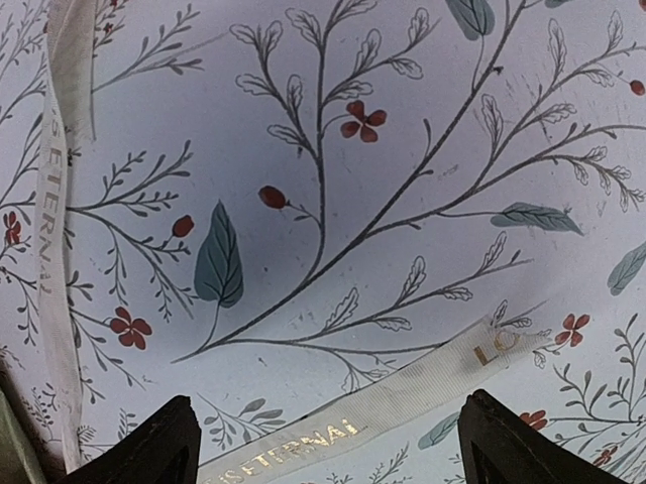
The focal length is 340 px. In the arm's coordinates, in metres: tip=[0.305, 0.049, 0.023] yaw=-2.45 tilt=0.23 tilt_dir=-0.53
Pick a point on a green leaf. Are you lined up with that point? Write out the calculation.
Green leaf: at (218, 266)
Going straight down, the gripper lands at: (332, 383)
Offset right in the image: about -0.034 m
Offset up in the image: about 0.042 m
Image right, in the arm's axes = (cos(yaw), sin(yaw)) = (cos(-2.45), sin(-2.45)) = (-0.770, -0.638)
Image up, in the arm's axes = (-sin(yaw), cos(yaw)) = (0.638, -0.770)
Move = offset right * image right + offset up * image up = -0.034 * (-0.770, -0.638) + 0.042 * (0.638, -0.770) = (0.053, -0.011) m
Target = tip + move = (0.305, 0.049) + (0.053, -0.011) = (0.358, 0.038) m
Distance to move = sqrt(0.053^2 + (-0.011)^2) = 0.054 m
Lined up (within 0.02 m)? 0.054 >= 0.02, so no
